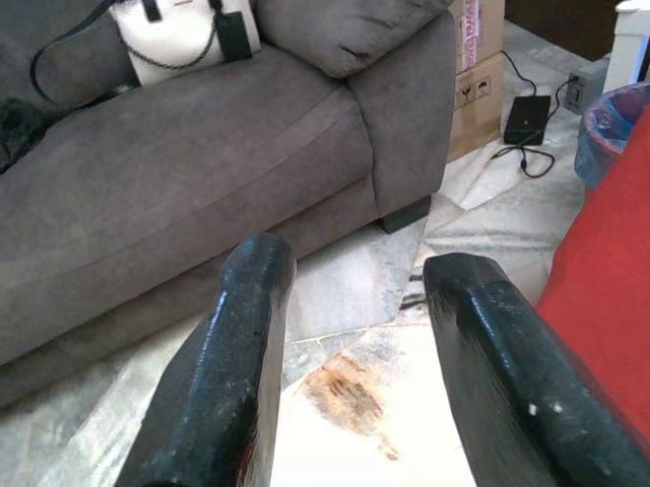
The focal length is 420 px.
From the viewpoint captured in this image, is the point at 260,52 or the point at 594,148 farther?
the point at 260,52

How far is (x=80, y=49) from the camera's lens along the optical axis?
0.84 meters

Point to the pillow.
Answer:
[609, 294]

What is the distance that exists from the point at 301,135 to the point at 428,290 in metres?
0.62

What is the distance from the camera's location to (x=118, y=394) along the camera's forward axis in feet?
2.81

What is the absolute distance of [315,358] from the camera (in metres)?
0.80

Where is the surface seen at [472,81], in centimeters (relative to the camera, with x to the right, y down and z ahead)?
(35.0, -38.9, 98.8)

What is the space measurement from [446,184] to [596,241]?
2.035 feet

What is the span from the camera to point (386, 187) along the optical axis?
2.775 feet

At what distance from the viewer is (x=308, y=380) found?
2.532 feet

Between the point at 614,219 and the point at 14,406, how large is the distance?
1.17 meters

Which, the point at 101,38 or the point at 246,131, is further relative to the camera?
the point at 101,38

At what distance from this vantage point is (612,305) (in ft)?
1.46

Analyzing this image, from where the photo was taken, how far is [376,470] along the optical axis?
641mm

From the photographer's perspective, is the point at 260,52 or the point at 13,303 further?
the point at 260,52

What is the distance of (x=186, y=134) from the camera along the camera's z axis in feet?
2.24

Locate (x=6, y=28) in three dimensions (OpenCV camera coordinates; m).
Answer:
(-0.668, -0.445, 0.854)

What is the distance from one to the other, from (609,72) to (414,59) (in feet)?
1.58
